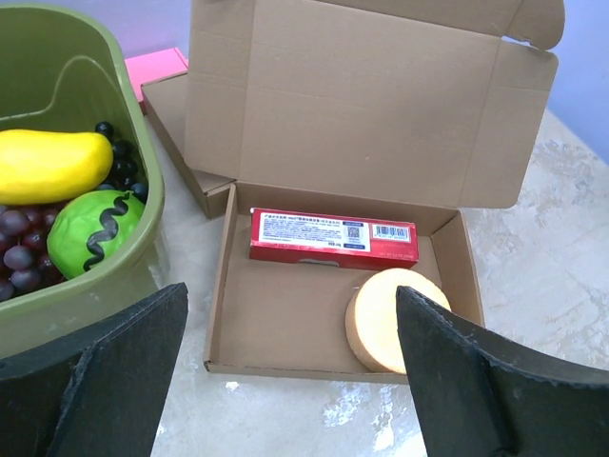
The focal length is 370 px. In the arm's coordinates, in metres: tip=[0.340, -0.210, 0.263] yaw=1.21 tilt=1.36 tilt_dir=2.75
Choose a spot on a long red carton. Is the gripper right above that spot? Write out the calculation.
Long red carton: at (286, 237)
Spot straight below the gripper: (264, 381)
Offset right in the image: about 0.014 m
Offset up in the image: about 0.136 m
Image right, in the arm's axes = (cos(yaw), sin(yaw)) = (cos(1.21), sin(1.21)) = (0.353, 0.936)
Image up, in the arm's axes = (-sin(yaw), cos(yaw)) = (-0.936, 0.353)
Move = offset right * image right + offset up * image up = 0.014 * (0.353, 0.936) + 0.136 * (-0.936, 0.353) = (-0.122, 0.061) m
Target = tip + move = (0.340, -0.210) + (-0.122, 0.061) = (0.218, -0.149) m
Length of the move = sqrt((-0.122)^2 + 0.061^2) = 0.136 m
Lined up (within 0.02 m)? 0.136 >= 0.02, so no
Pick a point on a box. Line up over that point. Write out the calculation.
Box: at (356, 109)
Spot straight below the gripper: (264, 381)
Offset right in the image: about 0.073 m
Offset up in the image: about 0.241 m
Image right, in the arm's axes = (cos(yaw), sin(yaw)) = (cos(1.21), sin(1.21)) = (0.353, 0.936)
Image up, in the arm's axes = (-sin(yaw), cos(yaw)) = (-0.936, 0.353)
Move = offset right * image right + offset up * image up = 0.073 * (0.353, 0.936) + 0.241 * (-0.936, 0.353) = (-0.200, 0.153) m
Target = tip + move = (0.340, -0.210) + (-0.200, 0.153) = (0.140, -0.057) m
Length of the move = sqrt((-0.200)^2 + 0.153^2) = 0.252 m
Lined up already (within 0.02 m)? 0.252 >= 0.02, so no
